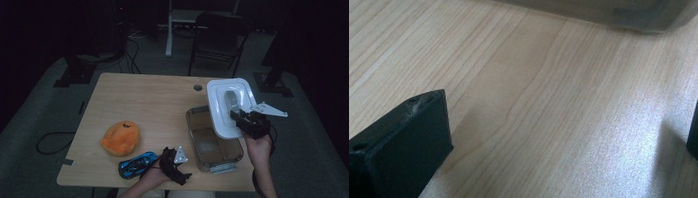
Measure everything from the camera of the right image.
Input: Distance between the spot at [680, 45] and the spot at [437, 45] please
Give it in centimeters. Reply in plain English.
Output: Looks like 11.7 centimetres.
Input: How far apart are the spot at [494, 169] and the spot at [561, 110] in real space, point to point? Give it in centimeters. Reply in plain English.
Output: roughly 3.5 centimetres
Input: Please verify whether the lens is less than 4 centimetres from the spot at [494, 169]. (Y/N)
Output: N
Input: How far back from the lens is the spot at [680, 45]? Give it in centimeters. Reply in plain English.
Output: Roughly 11.1 centimetres.
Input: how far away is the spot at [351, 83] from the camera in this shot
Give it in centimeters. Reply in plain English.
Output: 11.4 centimetres from the camera.
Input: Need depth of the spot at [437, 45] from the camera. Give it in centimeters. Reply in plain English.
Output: Roughly 12.0 centimetres.
